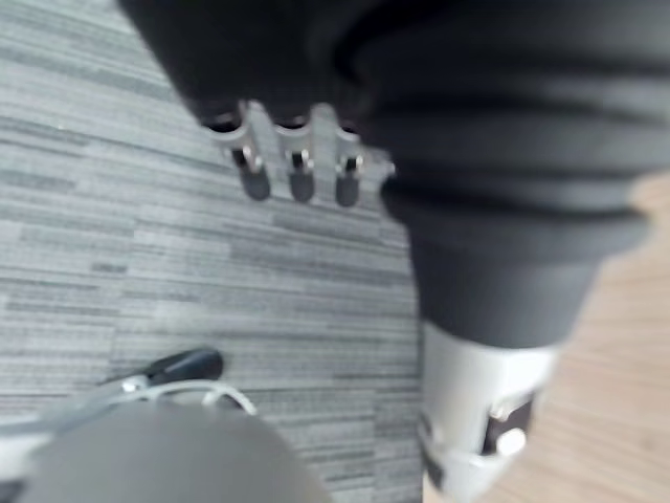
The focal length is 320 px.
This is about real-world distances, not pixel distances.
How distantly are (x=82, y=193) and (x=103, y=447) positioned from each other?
50.4 centimetres

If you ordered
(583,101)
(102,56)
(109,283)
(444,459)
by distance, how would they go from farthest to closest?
(102,56) → (109,283) → (444,459) → (583,101)

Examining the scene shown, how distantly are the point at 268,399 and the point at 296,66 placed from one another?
1.984ft

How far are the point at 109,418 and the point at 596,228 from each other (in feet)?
0.803

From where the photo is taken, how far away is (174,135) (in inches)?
23.06

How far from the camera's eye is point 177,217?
1.843 ft

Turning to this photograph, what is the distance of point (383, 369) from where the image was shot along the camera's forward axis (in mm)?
672

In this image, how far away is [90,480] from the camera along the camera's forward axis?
139mm

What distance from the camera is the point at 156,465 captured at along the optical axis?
5.82 inches

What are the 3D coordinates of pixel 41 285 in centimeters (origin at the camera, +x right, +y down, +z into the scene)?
(-45.0, 4.0, 46.7)

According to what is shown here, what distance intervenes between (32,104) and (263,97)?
2.295ft

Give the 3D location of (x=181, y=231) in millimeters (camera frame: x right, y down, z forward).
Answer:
(-286, -49, 560)

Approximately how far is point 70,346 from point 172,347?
0.136m

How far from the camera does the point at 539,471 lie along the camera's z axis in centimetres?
44.1

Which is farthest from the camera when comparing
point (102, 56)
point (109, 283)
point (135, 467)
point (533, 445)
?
point (102, 56)

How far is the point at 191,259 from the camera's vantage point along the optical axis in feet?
1.828

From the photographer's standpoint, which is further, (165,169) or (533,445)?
(165,169)

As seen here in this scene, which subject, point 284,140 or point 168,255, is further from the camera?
point 168,255

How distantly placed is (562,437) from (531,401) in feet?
1.612

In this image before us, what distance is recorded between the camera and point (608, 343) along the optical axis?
38.7 centimetres

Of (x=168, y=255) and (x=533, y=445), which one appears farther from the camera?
(x=168, y=255)

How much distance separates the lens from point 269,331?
1.934ft

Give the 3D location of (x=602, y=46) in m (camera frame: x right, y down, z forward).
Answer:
(0.026, -0.021, 0.031)
